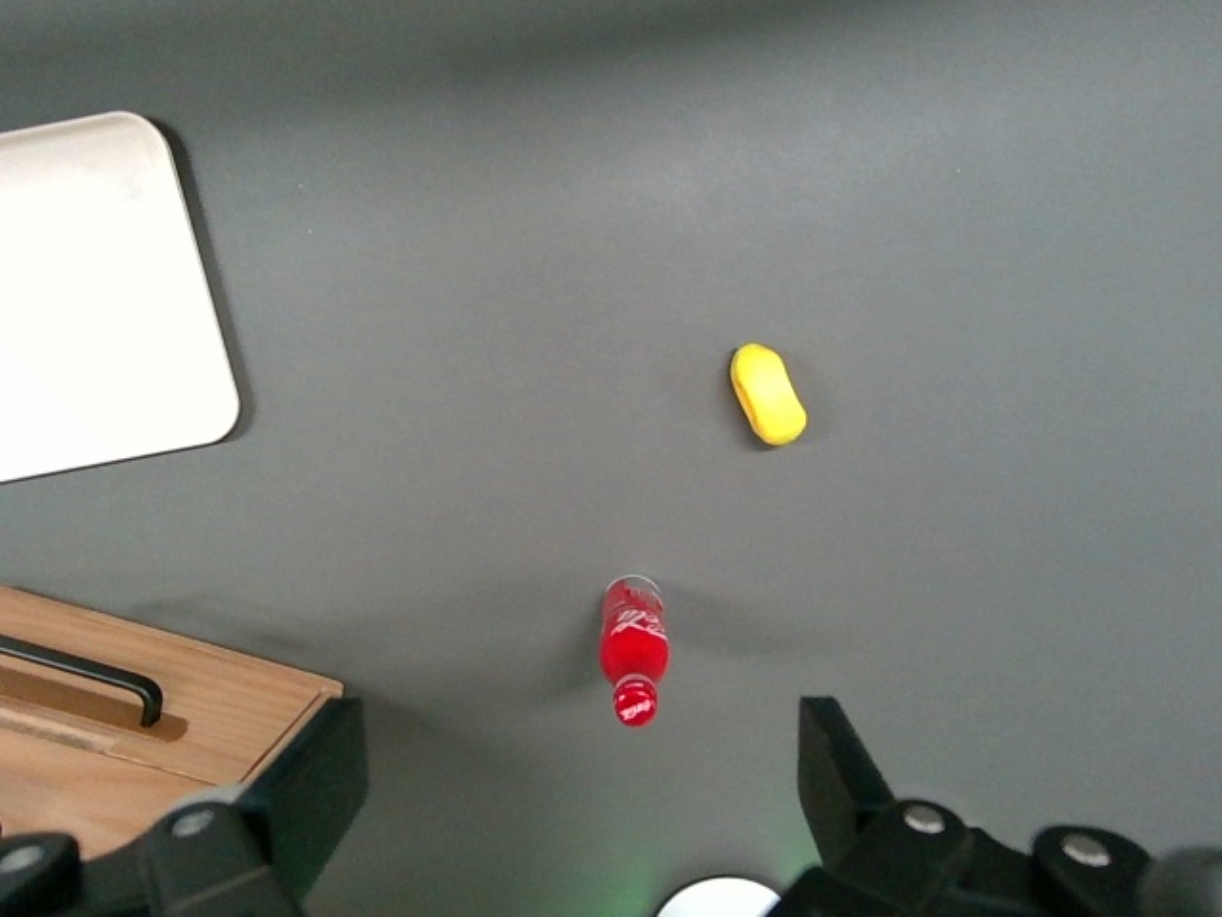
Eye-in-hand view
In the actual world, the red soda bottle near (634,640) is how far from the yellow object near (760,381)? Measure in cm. approximately 22 cm
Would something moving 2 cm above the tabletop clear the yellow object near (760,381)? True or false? false
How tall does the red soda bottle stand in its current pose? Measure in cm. approximately 17 cm
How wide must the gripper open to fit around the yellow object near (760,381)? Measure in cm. approximately 4 cm
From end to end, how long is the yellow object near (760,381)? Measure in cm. approximately 9 cm
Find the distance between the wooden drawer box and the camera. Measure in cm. approximately 49 cm
